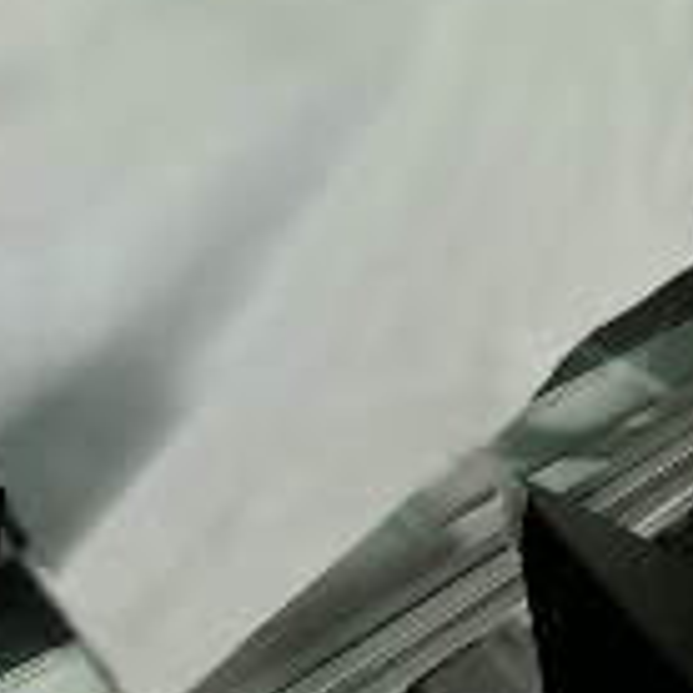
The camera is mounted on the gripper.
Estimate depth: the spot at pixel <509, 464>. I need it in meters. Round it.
Approximately 0.37 m.
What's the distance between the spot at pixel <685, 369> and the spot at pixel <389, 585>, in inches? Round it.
I'd say 6 in.
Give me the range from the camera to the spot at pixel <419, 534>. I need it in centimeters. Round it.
Around 35 cm.
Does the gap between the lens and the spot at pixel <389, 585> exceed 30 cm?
yep
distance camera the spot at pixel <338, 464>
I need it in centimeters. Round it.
The spot at pixel <338, 464> sits about 27 cm away.
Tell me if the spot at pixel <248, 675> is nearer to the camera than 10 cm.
nope
